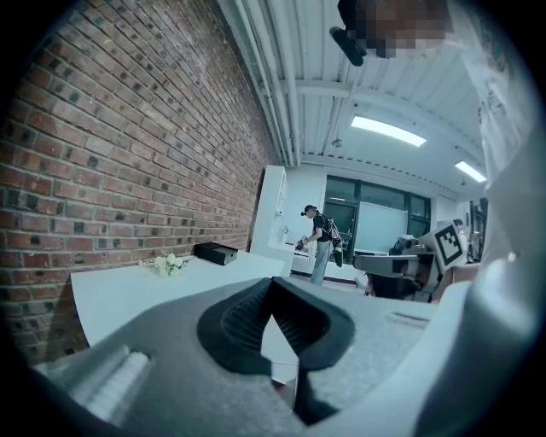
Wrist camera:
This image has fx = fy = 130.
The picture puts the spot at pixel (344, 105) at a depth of 1.38 meters.
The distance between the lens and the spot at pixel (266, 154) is 1.92 meters.
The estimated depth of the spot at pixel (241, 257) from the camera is 1.05 meters.
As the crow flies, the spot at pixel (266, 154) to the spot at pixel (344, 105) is 1.40 meters.
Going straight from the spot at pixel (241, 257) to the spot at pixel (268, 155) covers 1.66 meters.
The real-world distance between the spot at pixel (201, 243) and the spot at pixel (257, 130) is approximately 1.43 meters.
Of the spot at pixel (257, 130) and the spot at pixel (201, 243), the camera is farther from the spot at pixel (257, 130).
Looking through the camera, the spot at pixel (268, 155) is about 2.00 meters away.
